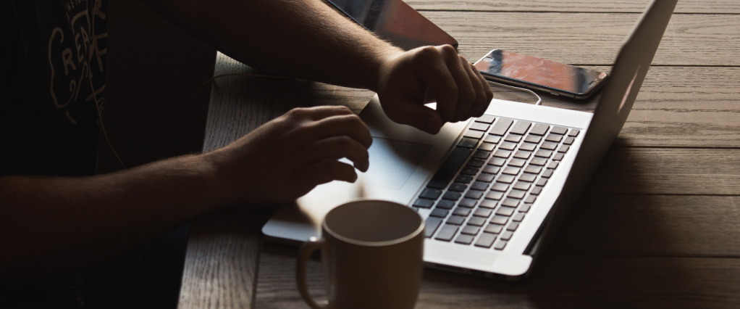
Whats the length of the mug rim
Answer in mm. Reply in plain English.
around 88 mm
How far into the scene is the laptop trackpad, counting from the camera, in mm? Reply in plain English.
Roughly 1061 mm.
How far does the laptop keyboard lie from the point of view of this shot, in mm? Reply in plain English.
1013 mm.
